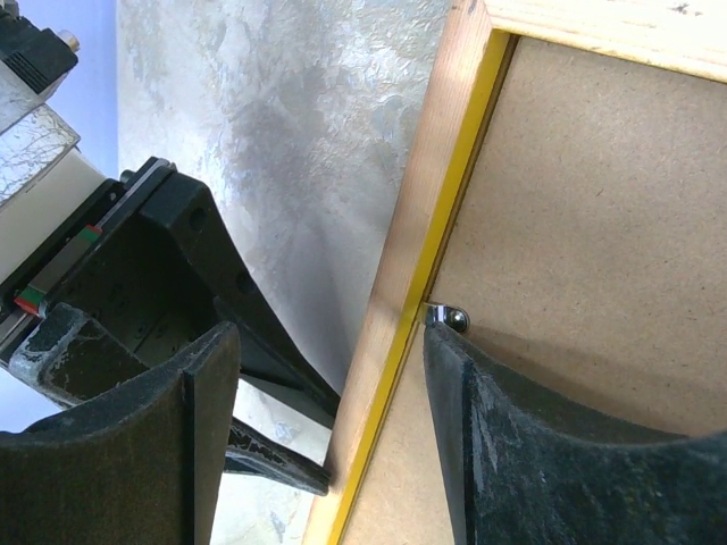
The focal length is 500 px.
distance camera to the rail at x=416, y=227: 5.8 in
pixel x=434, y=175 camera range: 5.5 in
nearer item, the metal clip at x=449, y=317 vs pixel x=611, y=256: pixel x=611, y=256
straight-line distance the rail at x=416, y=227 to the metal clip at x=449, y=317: 1.1 in
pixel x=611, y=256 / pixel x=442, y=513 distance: 4.1 in
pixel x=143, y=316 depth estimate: 6.4 in
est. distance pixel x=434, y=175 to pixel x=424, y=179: 0.2 in
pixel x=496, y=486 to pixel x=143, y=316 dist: 5.0 in
